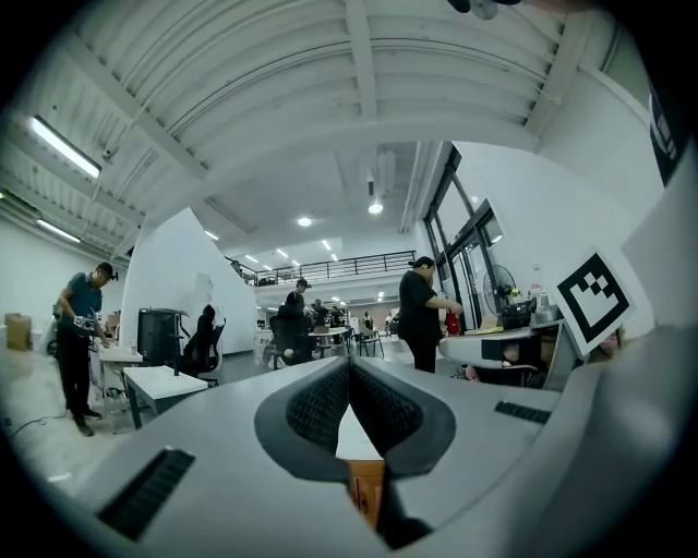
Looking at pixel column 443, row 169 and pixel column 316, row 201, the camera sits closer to pixel column 443, row 169.
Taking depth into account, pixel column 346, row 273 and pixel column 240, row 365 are 5.3 meters apart.
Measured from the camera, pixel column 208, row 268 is 3.5 meters away.
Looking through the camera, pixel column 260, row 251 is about 8.1 meters away.
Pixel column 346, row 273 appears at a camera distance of 7.4 meters.
